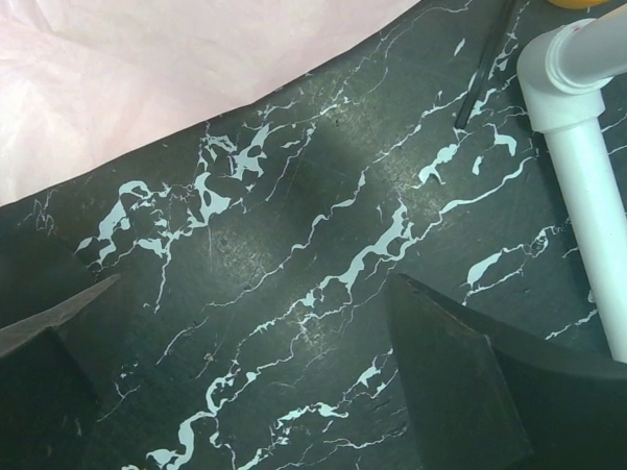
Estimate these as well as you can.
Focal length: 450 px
need to line the fingers up with the white pipe at (x=577, y=149), which way, left or right?
A. right B. left
A

Teleop check — nudging the hand 6 cm forward, would it still be short of the white pipe at (x=577, y=149)?
A. No B. Yes
B

